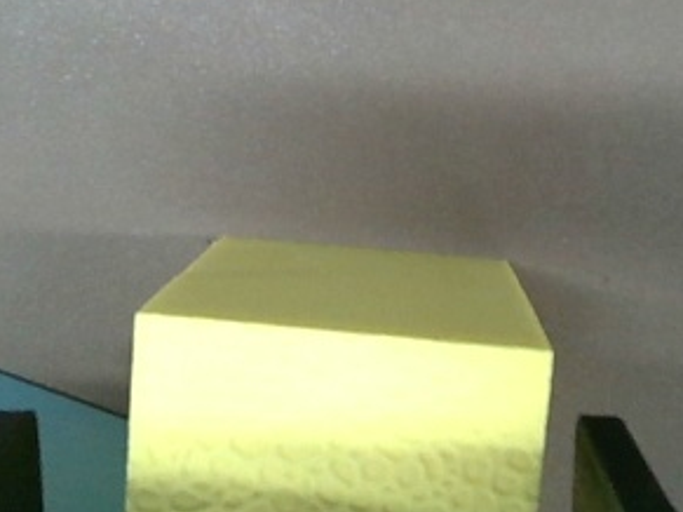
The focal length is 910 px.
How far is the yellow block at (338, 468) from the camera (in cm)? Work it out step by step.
Actual span ≈ 5.8 cm
Edge pixels: (130, 458), (538, 479)
Span in pixels = √((538 - 130)² + (479 - 458)²) = 409 px
Depth = focal length · actual span / span in pixels = 910 · 5.8 / 409 = 12.9 cm
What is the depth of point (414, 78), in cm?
18.7
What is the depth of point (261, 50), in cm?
18.8
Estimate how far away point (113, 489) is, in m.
0.167
